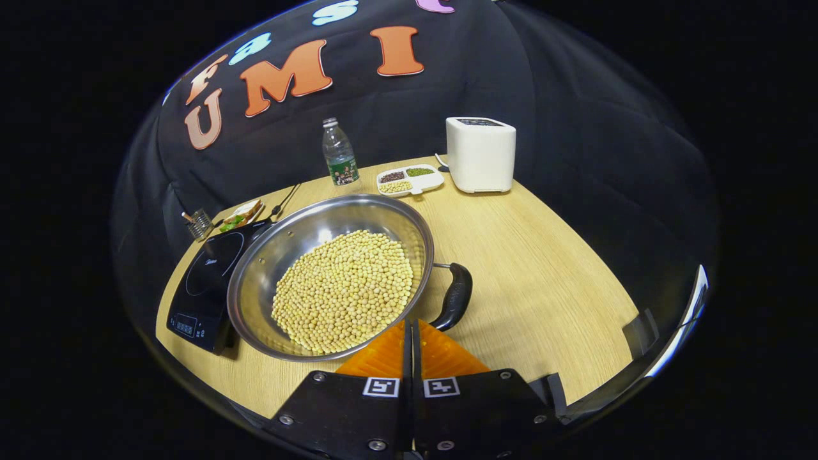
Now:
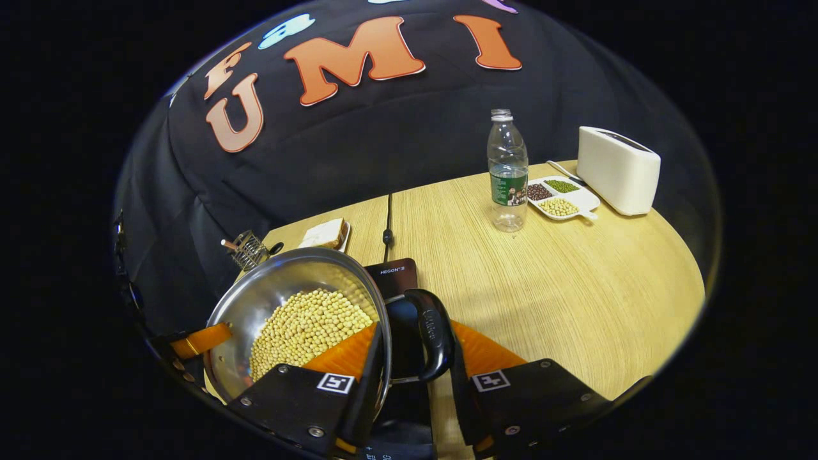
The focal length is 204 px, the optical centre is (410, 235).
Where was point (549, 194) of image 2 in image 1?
[401, 178]
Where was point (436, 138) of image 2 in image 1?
hidden
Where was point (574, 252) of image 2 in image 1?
hidden
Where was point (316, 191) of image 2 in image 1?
[251, 180]
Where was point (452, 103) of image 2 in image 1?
[352, 109]
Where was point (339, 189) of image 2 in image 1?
[266, 179]
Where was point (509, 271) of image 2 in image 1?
hidden
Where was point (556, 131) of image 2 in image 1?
hidden
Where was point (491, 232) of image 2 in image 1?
hidden
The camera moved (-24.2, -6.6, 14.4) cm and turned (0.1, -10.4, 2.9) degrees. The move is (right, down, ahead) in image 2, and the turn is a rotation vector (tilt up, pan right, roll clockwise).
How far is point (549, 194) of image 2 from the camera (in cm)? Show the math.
Same point in image 1: (401, 178)
Lens distortion: too large to triangulate
Depth ≈ 35.9 cm
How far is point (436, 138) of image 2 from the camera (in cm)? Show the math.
Same point in image 1: hidden, so can't triangulate
Depth ≈ 53.1 cm
